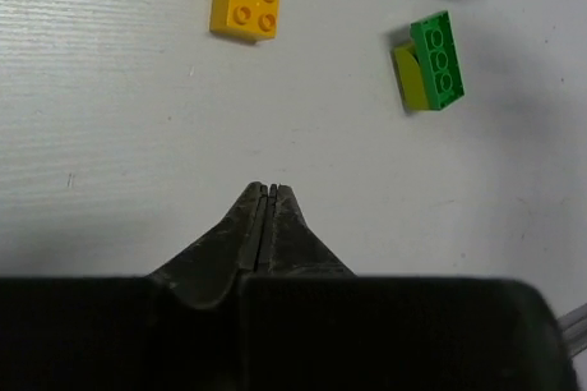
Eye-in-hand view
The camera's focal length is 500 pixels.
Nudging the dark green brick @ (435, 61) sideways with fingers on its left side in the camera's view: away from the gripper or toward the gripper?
away from the gripper
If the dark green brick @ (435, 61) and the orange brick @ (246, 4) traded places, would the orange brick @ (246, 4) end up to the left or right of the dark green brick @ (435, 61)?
right
